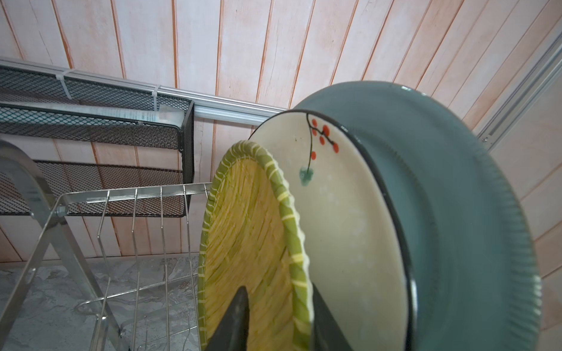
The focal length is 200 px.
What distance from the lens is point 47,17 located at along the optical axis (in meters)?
0.261

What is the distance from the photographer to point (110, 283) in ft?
1.375

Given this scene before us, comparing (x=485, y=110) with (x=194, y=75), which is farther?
(x=485, y=110)

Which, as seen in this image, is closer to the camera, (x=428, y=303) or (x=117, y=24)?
(x=428, y=303)

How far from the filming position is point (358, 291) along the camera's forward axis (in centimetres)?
8.9

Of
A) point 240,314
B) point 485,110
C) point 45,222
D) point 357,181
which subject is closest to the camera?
point 240,314

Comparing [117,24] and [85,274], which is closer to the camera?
[85,274]

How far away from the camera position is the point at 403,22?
1.258 ft

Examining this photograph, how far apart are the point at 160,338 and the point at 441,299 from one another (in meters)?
0.475

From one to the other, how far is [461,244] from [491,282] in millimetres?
15

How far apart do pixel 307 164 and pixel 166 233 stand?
1.607ft

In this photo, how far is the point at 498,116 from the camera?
1.768 feet

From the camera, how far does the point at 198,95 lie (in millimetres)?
337

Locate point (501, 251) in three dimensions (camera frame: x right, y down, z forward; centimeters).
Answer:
(8.3, 2.7, 7.7)

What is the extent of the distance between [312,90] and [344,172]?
0.344m

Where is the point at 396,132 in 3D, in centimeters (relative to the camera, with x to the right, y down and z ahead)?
(6.6, -2.3, 11.7)

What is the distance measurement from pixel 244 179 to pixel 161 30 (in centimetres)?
29.5

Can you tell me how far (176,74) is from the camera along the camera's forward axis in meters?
0.333

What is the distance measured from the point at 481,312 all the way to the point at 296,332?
0.073 metres

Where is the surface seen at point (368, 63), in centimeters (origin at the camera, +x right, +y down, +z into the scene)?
(17.4, -20.7, 40.8)

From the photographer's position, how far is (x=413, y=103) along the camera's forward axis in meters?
0.109

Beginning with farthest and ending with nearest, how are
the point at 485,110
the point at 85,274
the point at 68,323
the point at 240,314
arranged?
1. the point at 485,110
2. the point at 68,323
3. the point at 85,274
4. the point at 240,314

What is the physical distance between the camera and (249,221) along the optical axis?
0.144m
